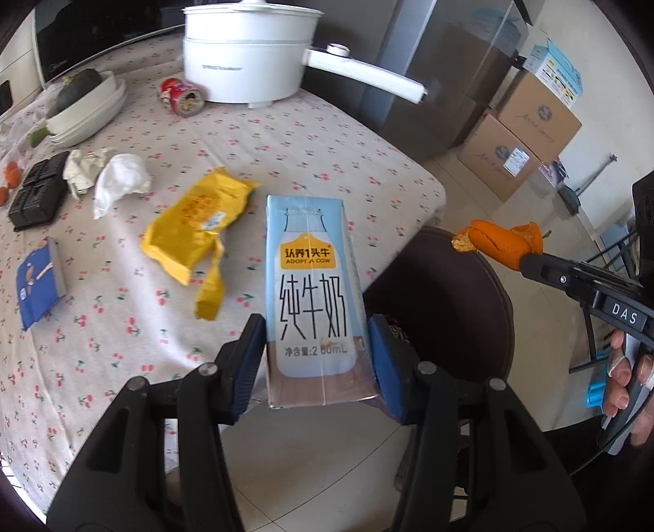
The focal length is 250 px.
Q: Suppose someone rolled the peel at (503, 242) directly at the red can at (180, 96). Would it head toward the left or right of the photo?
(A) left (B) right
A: A
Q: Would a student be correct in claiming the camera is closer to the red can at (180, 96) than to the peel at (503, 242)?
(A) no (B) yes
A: A
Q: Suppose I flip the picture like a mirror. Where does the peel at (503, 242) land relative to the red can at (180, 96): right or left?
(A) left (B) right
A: A
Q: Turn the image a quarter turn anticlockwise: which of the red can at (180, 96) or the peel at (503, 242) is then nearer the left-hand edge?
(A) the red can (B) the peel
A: A
